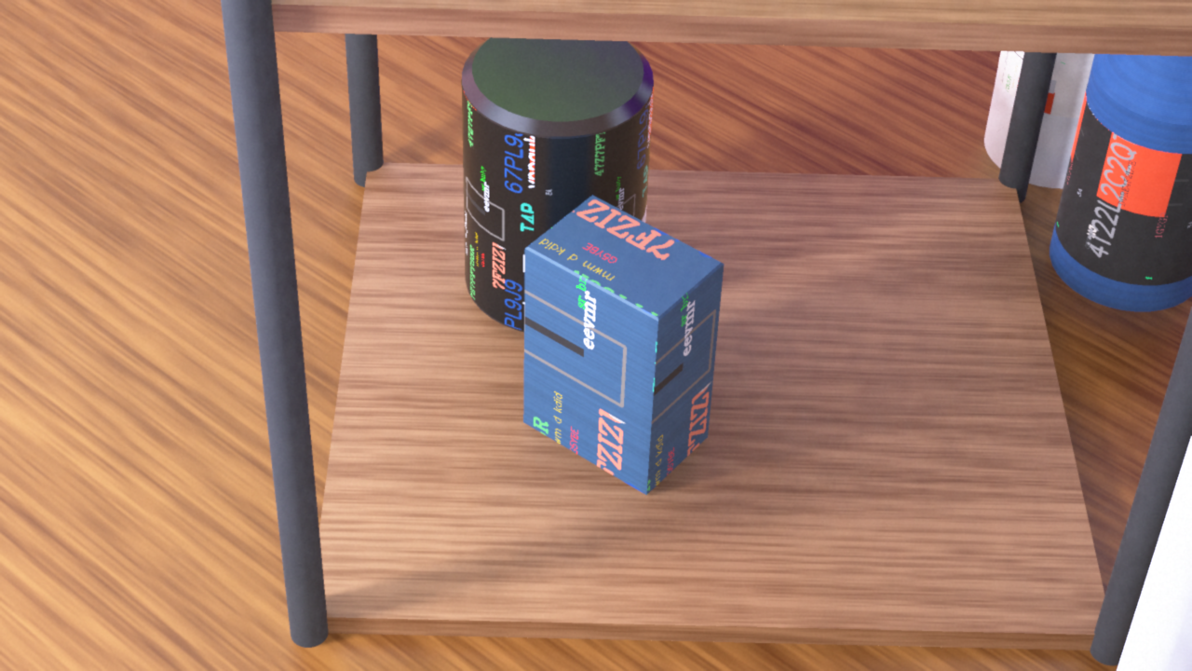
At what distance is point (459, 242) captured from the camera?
2.975ft

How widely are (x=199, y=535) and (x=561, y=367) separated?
14.9 centimetres

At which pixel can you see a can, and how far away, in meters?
[546, 150], 0.795 meters

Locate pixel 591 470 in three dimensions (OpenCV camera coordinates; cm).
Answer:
(-0.2, 5.2, 81.3)

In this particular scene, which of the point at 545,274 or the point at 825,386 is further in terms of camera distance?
the point at 825,386

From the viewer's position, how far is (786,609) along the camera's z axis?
76.6 centimetres

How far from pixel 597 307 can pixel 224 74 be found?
1.058 ft

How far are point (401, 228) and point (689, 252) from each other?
187 mm

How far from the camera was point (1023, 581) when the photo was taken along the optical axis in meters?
0.778

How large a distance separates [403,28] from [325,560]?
259 millimetres

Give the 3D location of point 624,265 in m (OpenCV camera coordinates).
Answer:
(0.010, -0.025, 0.761)

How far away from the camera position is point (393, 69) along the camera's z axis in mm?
1011

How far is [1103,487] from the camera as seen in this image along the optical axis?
0.826m

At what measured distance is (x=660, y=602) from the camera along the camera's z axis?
766 mm

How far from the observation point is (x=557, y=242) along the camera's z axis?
769mm

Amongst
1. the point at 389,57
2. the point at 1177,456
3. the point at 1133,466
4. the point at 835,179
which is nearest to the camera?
the point at 1177,456

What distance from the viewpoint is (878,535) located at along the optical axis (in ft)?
2.601

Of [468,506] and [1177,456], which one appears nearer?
[1177,456]
